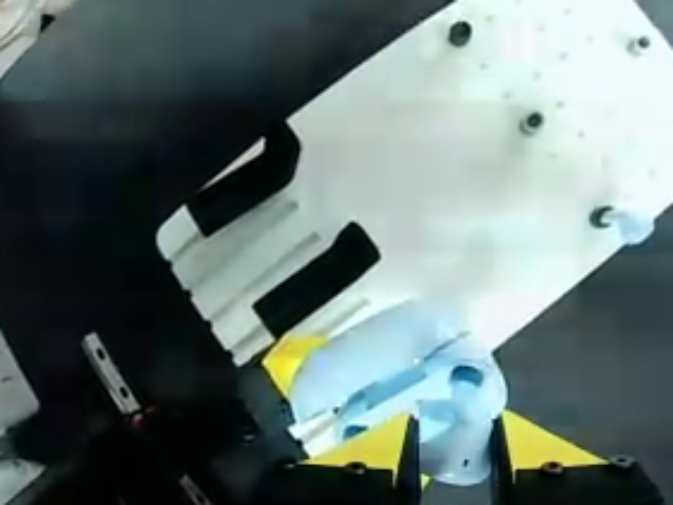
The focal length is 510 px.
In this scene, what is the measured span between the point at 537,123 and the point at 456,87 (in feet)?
0.152

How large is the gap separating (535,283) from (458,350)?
0.421ft

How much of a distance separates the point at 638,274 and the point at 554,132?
3.50 inches

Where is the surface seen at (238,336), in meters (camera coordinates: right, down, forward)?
(-0.054, 0.044, 0.267)

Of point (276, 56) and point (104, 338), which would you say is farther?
point (104, 338)

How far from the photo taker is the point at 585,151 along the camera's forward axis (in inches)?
9.21

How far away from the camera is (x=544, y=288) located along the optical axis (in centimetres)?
23.9

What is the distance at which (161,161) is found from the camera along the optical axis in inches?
11.19

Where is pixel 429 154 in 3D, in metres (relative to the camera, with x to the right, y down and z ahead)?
(0.046, -0.049, 0.249)

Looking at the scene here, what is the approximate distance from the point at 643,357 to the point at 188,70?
0.307 metres

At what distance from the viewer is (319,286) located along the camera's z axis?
238 millimetres

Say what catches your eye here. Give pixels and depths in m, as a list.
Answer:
- case [396,379]: 0.132 m

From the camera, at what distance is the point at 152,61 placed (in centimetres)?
28.7

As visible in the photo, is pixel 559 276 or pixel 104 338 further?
pixel 104 338

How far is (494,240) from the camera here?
0.797ft

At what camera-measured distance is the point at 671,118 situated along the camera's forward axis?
0.736 ft

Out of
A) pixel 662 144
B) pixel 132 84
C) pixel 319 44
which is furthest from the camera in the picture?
pixel 132 84

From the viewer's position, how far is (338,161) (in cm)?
25.7
